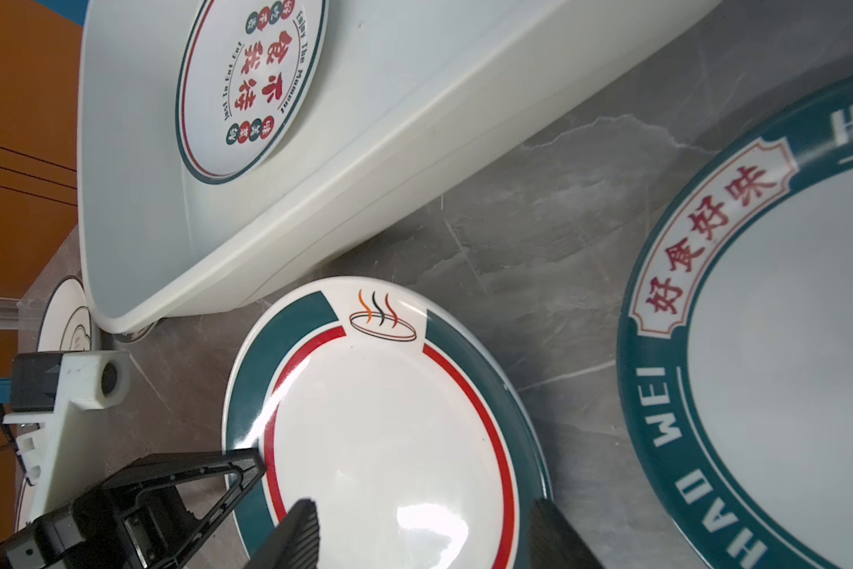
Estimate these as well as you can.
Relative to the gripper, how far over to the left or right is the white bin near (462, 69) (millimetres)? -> 14 mm to the right.
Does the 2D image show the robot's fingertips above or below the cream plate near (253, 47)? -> Below.
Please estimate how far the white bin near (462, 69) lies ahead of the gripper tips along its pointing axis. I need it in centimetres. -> Approx. 7.3 cm.
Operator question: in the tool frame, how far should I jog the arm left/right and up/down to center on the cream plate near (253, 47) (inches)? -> 5.6 in to the left, 4.7 in up.
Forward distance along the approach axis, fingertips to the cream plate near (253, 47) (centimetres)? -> Approx. 33.1 cm.
